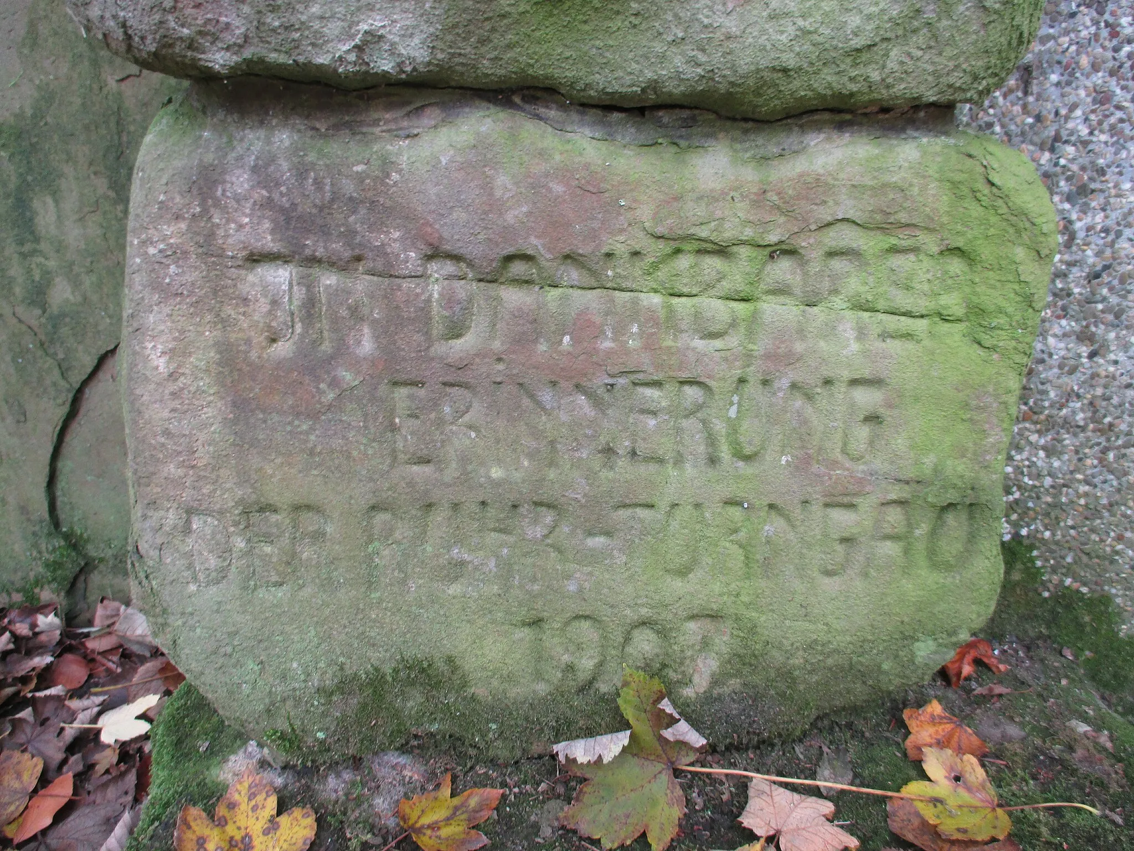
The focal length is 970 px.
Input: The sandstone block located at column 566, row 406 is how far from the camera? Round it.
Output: 58 cm
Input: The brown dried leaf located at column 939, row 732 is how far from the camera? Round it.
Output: 65 cm
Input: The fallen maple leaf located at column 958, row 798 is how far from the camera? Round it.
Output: 60 cm
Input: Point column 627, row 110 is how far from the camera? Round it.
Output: 55 cm
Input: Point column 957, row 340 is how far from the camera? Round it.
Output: 58 cm
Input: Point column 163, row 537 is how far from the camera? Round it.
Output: 58 cm
